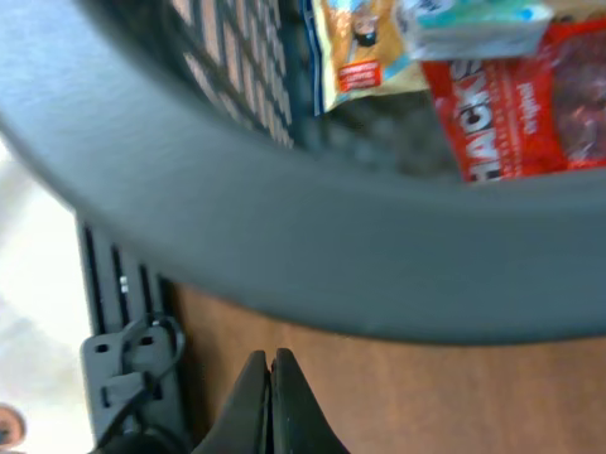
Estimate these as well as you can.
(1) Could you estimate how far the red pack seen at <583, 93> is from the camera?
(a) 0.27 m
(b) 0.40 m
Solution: a
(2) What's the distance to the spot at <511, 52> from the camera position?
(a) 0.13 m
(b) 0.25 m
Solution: b
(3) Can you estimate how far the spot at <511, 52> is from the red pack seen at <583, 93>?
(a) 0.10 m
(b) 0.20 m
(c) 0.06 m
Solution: c
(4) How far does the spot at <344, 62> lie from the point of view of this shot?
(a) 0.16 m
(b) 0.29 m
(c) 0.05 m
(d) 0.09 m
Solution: b
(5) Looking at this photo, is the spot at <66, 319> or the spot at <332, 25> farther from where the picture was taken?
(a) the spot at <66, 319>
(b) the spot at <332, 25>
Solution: a
